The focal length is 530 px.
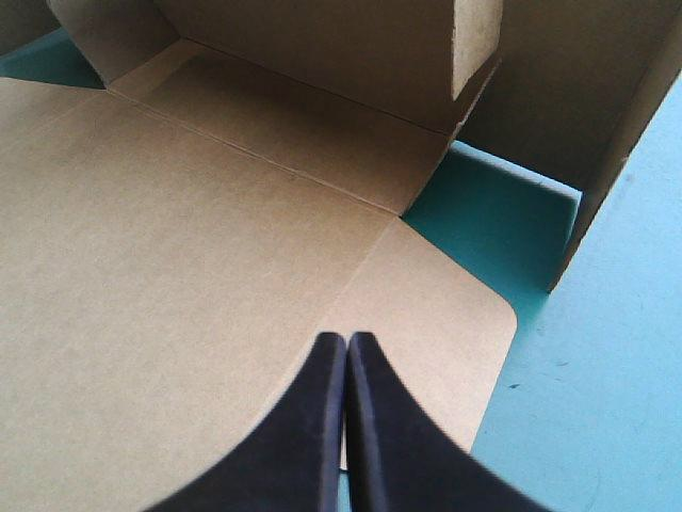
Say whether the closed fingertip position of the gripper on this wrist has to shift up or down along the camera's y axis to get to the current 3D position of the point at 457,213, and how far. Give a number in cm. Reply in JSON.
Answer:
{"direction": "up", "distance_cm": 4.4}

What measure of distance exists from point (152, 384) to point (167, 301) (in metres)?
0.049

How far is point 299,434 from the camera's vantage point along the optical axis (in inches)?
3.06

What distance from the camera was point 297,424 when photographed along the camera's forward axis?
0.081 m

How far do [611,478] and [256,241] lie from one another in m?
0.225

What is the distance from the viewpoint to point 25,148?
37.2 cm

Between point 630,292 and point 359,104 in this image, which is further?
point 359,104

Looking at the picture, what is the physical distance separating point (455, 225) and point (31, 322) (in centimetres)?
25.7

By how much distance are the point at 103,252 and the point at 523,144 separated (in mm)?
282

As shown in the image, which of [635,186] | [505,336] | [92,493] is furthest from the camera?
[635,186]

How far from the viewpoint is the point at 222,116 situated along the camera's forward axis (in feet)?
1.345

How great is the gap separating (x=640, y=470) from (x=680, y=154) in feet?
0.905

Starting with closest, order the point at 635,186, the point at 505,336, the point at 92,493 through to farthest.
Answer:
the point at 92,493 → the point at 505,336 → the point at 635,186

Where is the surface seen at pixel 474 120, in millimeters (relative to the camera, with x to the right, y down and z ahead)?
(96, -79, 376)

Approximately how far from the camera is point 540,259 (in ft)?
1.111

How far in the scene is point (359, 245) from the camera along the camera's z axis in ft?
1.092

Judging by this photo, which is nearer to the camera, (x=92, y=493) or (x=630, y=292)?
(x=92, y=493)

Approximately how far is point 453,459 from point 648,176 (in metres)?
0.401

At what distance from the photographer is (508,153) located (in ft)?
1.254

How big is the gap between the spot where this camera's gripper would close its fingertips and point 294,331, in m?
0.170

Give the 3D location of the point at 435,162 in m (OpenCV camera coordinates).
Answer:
(0.071, -0.050, 0.388)

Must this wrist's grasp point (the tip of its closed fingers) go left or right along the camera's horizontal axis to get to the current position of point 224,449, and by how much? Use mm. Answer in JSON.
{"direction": "left", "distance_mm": 55}

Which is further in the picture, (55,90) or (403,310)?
(55,90)

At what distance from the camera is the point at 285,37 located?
1.318ft

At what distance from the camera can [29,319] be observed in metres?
0.285

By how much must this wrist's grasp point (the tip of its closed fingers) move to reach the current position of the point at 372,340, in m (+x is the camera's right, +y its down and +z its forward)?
(0.006, -0.009, -0.011)

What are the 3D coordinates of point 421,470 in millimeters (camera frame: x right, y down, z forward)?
(11, 31, 68)
